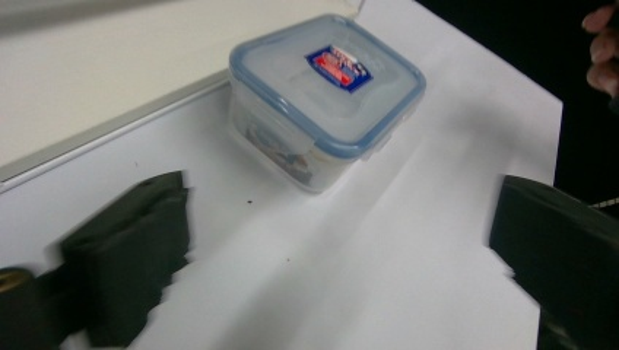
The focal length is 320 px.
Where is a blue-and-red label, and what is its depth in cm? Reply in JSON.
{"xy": [336, 64], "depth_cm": 19.0}
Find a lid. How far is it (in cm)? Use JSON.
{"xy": [340, 83], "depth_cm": 18.1}
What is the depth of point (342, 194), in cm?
20.3
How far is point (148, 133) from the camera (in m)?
0.181
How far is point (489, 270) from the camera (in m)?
0.207
